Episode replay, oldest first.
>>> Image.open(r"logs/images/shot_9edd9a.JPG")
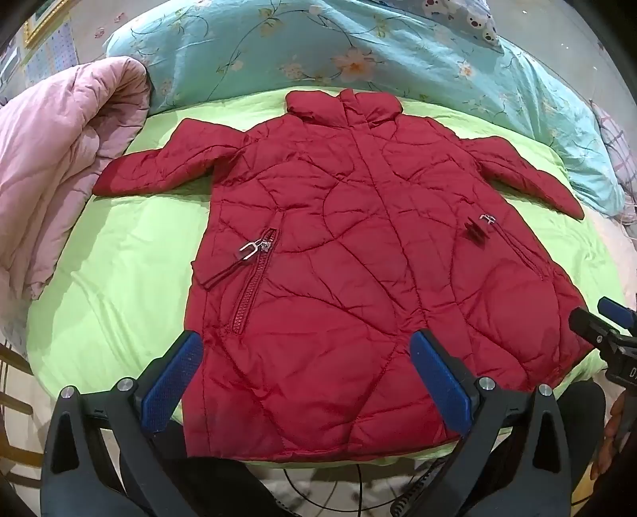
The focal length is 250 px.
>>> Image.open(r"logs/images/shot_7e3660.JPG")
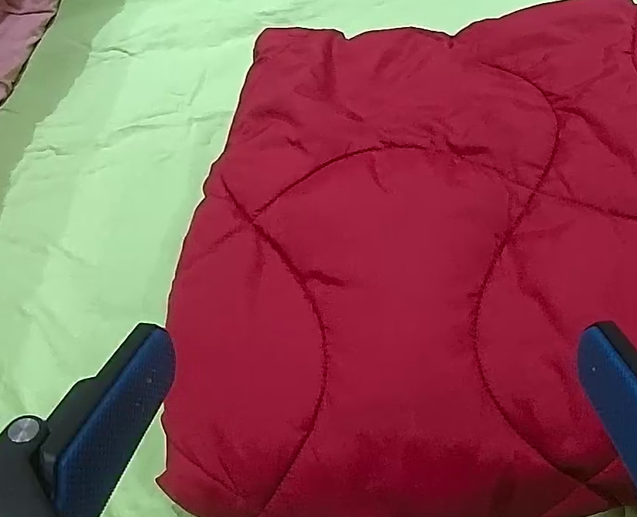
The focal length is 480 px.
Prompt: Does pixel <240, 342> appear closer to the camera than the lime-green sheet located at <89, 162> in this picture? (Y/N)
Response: Y

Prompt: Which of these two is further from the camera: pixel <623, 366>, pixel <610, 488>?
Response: pixel <610, 488>

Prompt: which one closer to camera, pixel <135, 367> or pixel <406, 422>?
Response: pixel <135, 367>

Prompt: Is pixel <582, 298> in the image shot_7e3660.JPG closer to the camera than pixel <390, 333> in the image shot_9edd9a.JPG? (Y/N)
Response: Y

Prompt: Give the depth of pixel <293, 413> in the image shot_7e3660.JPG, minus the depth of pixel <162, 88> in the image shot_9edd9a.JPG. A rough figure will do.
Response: -11 inches

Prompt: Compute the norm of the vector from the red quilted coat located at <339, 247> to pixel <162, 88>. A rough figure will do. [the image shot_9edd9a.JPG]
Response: 25 inches

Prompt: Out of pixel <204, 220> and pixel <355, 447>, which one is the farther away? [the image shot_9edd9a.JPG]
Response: pixel <204, 220>

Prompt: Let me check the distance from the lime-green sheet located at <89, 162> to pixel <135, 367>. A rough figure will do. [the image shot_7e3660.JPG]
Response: 14 inches

